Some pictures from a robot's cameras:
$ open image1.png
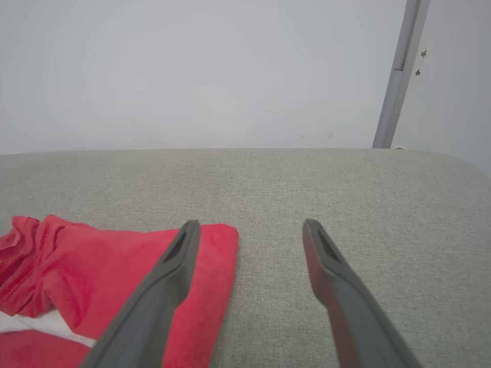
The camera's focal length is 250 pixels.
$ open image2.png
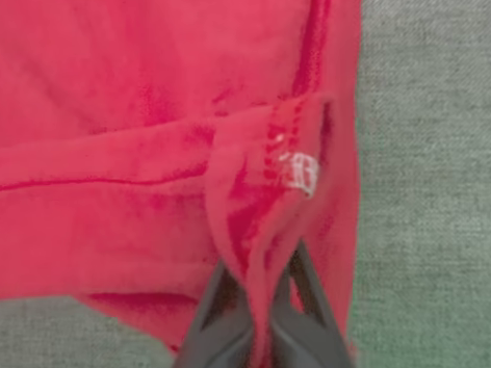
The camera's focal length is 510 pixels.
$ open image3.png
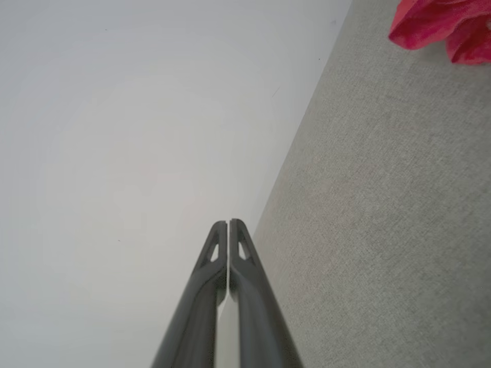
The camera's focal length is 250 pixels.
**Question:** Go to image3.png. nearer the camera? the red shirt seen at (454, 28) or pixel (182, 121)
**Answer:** the red shirt seen at (454, 28)

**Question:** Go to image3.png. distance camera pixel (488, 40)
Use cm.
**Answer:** ~14.2 cm

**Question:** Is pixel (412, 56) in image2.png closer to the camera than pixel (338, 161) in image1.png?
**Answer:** yep

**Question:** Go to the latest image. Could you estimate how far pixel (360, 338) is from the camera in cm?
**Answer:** ~19.7 cm

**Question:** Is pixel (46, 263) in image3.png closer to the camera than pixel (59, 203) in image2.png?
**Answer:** nope

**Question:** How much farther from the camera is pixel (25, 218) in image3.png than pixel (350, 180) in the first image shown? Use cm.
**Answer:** 15.2 cm

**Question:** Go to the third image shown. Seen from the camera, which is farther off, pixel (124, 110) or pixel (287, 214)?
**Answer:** pixel (124, 110)

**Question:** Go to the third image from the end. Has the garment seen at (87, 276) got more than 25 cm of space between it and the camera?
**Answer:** nope

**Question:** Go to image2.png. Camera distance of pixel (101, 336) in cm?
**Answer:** ~14.4 cm

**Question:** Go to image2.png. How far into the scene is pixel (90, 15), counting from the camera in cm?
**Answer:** ~15.0 cm

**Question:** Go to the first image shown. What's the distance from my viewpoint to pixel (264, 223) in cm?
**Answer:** ~28.2 cm

